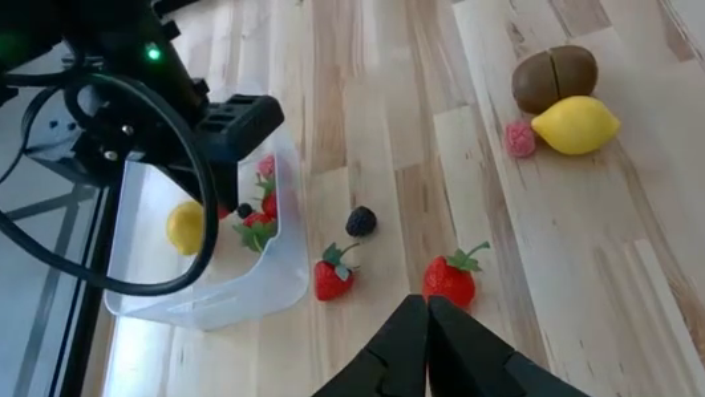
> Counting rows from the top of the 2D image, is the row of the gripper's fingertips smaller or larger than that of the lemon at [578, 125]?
larger
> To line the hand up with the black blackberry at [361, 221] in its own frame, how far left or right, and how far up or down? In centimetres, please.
left by 3.7 cm / down by 4.7 cm
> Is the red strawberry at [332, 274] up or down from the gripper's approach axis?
down
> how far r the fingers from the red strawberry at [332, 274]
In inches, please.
9.2 in
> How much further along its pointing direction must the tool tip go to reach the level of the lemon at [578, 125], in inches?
8.9 in
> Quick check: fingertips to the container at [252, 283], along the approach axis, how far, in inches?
7.7 in
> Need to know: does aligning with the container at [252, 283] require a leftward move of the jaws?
yes
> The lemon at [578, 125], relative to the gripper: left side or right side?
right
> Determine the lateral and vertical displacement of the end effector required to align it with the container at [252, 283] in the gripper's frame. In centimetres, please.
left by 11.6 cm / down by 8.3 cm
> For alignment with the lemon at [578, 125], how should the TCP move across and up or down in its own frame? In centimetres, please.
right by 12.3 cm / up by 3.0 cm
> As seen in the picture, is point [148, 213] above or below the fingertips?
above
